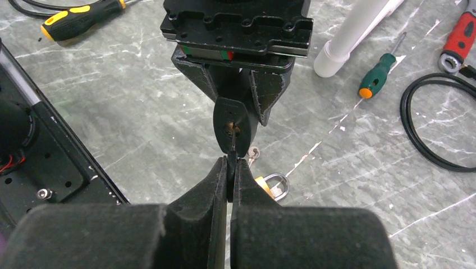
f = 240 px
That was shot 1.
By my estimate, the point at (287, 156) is 30.1 centimetres from the camera.
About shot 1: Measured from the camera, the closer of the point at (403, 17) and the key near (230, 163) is the key near (230, 163).
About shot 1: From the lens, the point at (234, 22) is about 12.1 centimetres away.
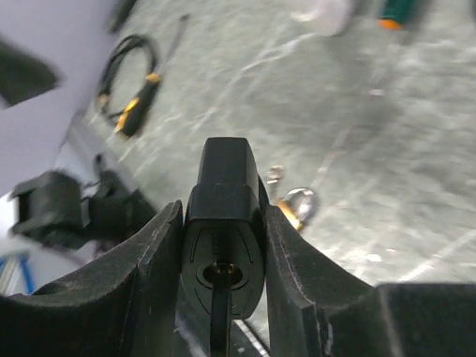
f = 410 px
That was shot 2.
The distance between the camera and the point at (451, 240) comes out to 29.6 centimetres.
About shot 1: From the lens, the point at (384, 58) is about 34.8 centimetres away.
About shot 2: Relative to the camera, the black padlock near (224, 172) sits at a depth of 14.7 centimetres.
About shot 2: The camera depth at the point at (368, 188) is 34.6 centimetres.
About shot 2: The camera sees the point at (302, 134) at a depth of 40.3 centimetres.
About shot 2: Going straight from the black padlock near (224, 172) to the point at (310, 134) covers 26.3 centimetres.
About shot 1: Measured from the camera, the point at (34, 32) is 31.1 centimetres away.
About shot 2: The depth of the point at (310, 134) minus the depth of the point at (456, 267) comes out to 10.4 centimetres.
